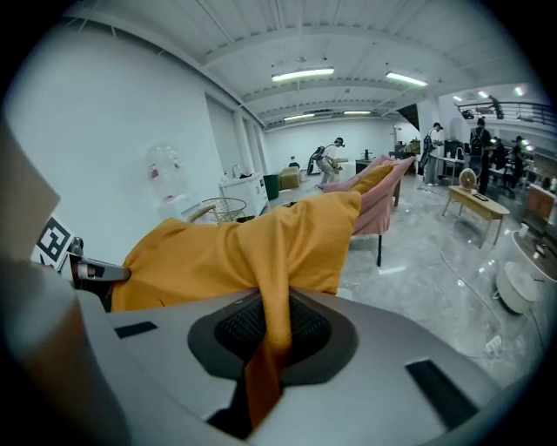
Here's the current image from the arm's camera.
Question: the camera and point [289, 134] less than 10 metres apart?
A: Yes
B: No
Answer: A: Yes

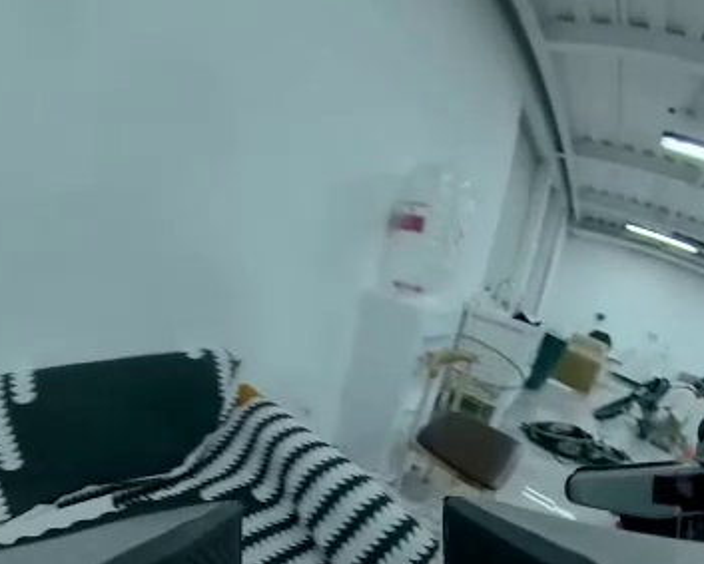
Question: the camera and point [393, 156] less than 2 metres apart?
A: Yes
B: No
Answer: A: Yes

